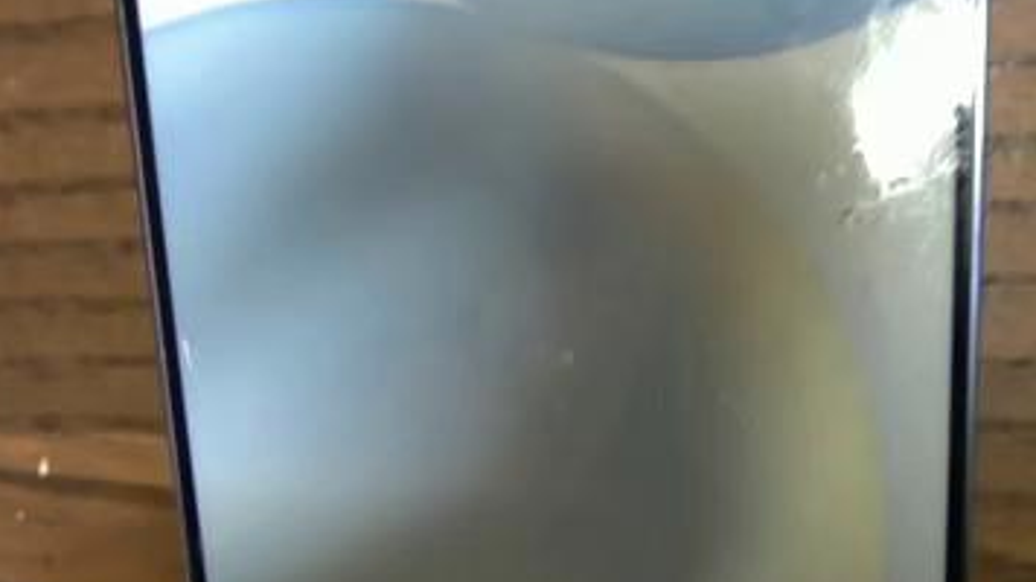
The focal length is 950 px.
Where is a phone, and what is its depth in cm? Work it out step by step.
Pixel: (557, 112)
Edge pixels: (170, 398), (970, 398)
Apparent span = 970 - 170 = 800 px
Physical span ~ 8.1 cm
Distance from the camera = focal length * physical span / apparent span = 950 * 8.1 / 800 = 9.6 cm
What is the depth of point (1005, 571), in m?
0.096
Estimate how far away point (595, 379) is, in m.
0.093
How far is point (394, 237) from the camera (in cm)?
9.2
